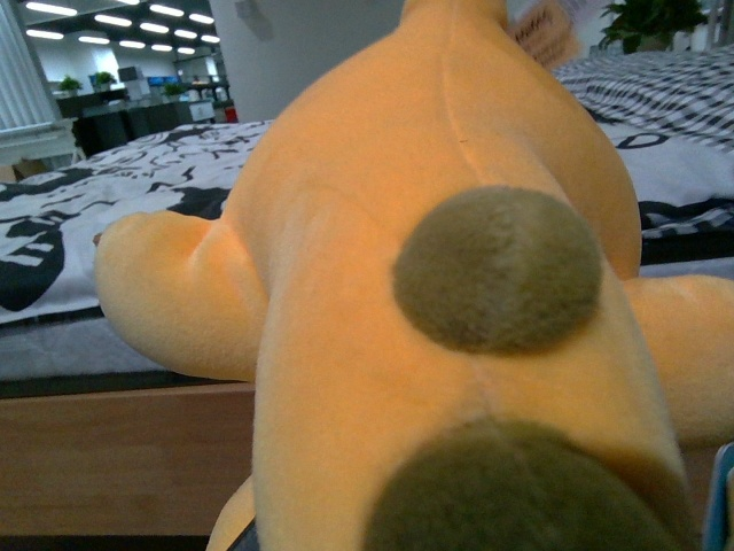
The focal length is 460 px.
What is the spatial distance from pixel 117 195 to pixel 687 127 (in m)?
0.652

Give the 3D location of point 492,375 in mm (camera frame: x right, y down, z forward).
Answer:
(23, 18, 85)

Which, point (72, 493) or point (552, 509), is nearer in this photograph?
point (552, 509)

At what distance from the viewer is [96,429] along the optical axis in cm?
40.5

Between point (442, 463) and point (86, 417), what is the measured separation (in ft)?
1.388

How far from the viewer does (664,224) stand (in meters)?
0.309

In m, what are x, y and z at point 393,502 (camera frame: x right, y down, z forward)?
(0.005, 0.040, 0.081)

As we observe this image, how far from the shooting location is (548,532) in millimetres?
71

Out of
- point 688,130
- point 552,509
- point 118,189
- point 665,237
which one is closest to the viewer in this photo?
point 552,509

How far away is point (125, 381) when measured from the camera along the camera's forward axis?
15.45 inches

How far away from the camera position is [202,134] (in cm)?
126.9

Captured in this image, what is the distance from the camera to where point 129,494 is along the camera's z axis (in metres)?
0.433

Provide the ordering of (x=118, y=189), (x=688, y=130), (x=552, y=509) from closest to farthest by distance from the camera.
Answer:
(x=552, y=509)
(x=688, y=130)
(x=118, y=189)

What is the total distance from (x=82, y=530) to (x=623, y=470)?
550 millimetres

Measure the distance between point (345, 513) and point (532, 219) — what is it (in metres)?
0.067

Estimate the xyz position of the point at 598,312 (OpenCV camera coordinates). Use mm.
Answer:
(47, 7, 92)

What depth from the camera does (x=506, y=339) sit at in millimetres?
85

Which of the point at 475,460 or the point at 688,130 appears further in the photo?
the point at 688,130

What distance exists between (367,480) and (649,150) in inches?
14.57

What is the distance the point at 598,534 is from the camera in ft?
0.235

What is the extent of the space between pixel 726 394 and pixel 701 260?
24.7 cm

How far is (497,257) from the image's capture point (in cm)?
8.7

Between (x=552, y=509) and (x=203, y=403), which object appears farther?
(x=203, y=403)
